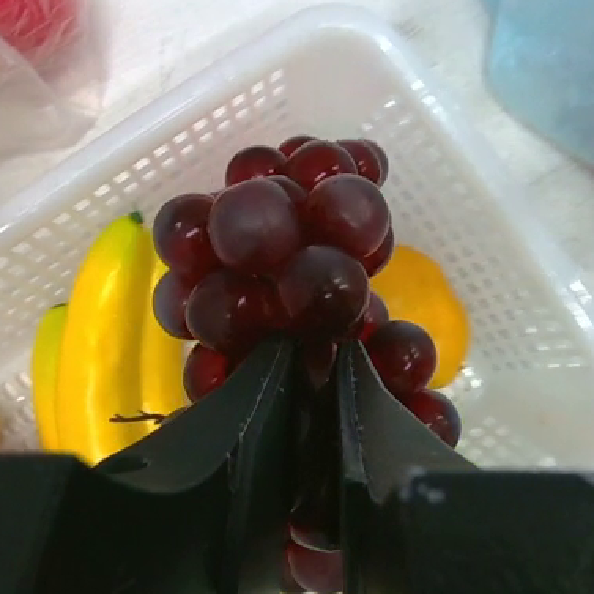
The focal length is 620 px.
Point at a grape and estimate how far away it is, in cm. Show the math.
Position in the image: (284, 248)
Edges: (256, 178), (256, 273)
Size in pixels = 273 − 178 = 95 px
True size ≈ 2.1 cm
Depth = focal length × true size / size in pixels = 620 × 2.1 / 95 = 13.7 cm
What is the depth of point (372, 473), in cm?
7.1
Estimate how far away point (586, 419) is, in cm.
30.1
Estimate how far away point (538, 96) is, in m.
0.384
